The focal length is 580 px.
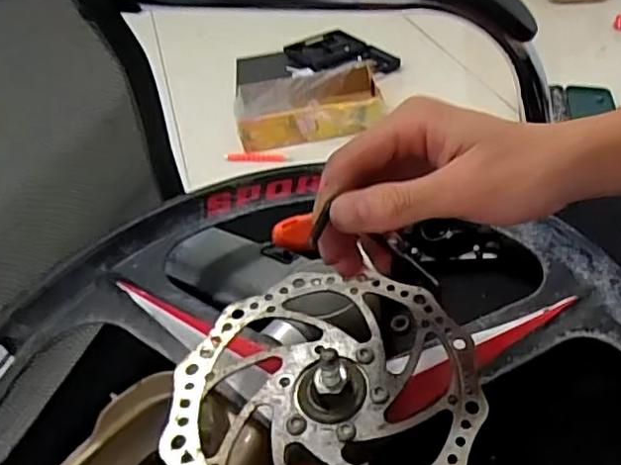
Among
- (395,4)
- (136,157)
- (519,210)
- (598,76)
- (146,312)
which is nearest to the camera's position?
(519,210)

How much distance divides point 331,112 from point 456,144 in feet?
3.928

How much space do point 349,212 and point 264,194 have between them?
226mm

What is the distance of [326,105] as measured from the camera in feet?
4.678

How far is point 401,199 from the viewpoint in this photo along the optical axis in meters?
0.250

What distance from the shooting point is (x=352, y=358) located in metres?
0.324

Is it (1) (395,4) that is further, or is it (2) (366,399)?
(1) (395,4)

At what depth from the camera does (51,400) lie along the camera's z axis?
47.7 centimetres

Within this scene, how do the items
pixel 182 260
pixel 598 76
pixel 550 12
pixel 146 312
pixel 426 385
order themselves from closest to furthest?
pixel 426 385
pixel 146 312
pixel 182 260
pixel 598 76
pixel 550 12

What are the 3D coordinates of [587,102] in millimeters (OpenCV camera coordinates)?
(708, -333, 1374)

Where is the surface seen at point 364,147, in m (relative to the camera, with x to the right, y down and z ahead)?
(0.025, -0.038, 0.262)

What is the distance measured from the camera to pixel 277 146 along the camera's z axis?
4.845ft

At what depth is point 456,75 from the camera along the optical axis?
1.714m

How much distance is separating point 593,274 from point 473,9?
0.224 m

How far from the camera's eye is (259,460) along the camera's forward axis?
34.5cm

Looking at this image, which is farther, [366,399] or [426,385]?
[426,385]

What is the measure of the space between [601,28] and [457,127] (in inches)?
67.27

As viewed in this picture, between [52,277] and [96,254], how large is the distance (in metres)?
0.027

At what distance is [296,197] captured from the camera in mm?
469

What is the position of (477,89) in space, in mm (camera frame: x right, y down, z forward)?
(517, -447, 1738)

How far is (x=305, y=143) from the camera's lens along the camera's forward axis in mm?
1489

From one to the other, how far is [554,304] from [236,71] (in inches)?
65.97

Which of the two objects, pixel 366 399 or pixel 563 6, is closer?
pixel 366 399
